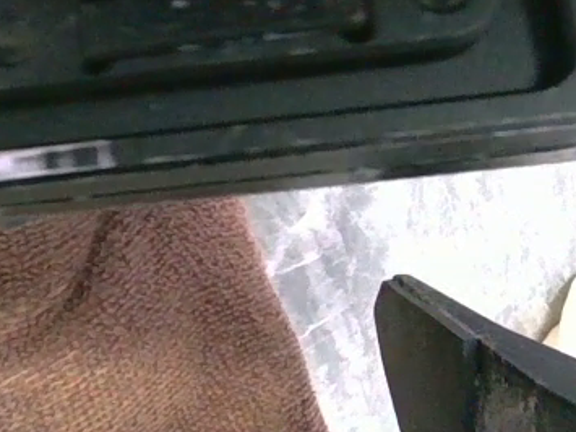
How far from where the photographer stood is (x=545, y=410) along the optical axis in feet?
0.26

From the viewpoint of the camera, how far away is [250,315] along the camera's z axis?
0.430 ft

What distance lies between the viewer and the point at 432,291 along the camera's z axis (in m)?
0.13

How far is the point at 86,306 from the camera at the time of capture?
0.349ft

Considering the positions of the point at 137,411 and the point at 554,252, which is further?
the point at 554,252

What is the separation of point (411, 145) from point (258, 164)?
10mm

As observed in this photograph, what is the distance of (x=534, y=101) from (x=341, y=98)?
0.041ft

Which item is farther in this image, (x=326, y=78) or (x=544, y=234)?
(x=544, y=234)

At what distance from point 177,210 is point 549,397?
0.208 ft

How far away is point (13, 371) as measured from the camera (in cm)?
10.0

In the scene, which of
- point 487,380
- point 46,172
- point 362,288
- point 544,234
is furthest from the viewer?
point 544,234

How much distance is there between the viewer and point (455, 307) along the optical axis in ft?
0.40

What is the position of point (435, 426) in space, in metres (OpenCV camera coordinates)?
(0.023, 0.033, 0.115)

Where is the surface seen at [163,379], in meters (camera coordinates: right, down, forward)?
(-0.021, 0.027, 0.118)

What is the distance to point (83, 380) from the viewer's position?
0.11 meters

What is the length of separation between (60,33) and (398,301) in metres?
0.10

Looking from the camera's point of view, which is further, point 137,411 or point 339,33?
point 137,411

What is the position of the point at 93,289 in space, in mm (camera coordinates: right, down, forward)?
(-31, 12, 107)

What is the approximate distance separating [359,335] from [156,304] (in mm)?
140

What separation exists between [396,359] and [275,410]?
0.03 meters

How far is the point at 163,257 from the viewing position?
0.384ft

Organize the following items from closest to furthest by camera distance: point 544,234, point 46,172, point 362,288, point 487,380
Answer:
1. point 46,172
2. point 487,380
3. point 362,288
4. point 544,234

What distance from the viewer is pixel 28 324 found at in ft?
0.32
